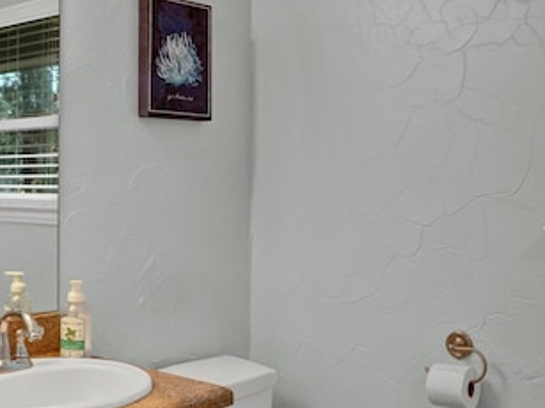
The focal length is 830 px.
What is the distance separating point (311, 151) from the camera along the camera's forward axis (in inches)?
107

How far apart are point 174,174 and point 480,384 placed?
3.48 ft

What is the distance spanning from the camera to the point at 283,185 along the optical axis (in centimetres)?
279

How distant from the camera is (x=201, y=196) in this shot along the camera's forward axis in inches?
106

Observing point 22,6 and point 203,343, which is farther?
point 203,343

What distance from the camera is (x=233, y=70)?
2.79 meters

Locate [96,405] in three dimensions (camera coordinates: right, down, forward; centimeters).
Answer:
(-35, 40, 166)

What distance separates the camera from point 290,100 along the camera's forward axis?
9.10ft

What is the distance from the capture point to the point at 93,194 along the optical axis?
2.34 meters

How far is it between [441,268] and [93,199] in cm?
102

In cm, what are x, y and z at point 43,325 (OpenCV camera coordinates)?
(-61, 32, 218)

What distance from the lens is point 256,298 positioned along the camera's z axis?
9.44 ft

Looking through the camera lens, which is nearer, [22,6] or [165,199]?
[22,6]

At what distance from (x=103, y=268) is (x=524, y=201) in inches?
46.1

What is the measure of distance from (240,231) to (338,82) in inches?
23.4

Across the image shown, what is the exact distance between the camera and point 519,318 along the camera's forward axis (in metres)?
2.36

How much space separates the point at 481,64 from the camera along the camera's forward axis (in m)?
2.41

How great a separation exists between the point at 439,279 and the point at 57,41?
1281 mm

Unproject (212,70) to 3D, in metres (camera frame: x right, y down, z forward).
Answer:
(-0.20, -0.44, 2.70)

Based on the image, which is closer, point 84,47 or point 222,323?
point 84,47

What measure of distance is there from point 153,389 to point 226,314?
0.94 m
